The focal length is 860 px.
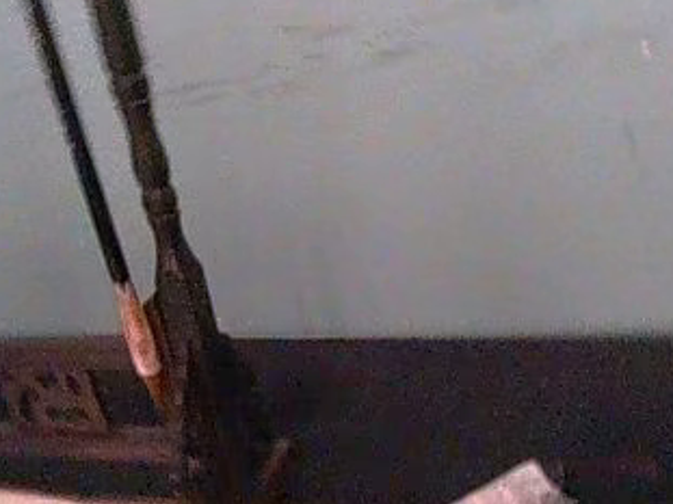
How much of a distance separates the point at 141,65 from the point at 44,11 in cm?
3.3

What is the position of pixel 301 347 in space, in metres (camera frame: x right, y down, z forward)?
(-0.021, 0.058, 0.516)

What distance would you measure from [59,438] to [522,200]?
25.6cm

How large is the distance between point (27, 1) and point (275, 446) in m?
0.220

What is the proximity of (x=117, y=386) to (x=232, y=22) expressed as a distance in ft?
0.674

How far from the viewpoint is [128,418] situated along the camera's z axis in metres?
0.355

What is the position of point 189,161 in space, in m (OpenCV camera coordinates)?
(-0.085, -0.052, 0.496)

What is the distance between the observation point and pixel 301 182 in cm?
48.2

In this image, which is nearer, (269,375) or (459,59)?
(459,59)

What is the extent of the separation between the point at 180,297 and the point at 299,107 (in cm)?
18.3

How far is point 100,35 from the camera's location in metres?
0.275

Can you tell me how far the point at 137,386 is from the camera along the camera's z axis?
1.135 feet

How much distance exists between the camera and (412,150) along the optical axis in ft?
1.490

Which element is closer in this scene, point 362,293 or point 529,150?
point 529,150

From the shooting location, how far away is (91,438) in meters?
0.362

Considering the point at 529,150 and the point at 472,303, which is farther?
the point at 472,303

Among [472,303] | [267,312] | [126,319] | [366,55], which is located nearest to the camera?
[126,319]

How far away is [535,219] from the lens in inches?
17.79

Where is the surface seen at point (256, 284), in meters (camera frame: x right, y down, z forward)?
(-0.049, 0.020, 0.523)

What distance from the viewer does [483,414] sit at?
1.382ft

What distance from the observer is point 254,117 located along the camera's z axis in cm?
47.2

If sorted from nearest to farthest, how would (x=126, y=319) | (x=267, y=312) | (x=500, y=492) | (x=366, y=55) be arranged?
(x=500, y=492)
(x=126, y=319)
(x=366, y=55)
(x=267, y=312)

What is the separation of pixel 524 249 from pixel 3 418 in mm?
274
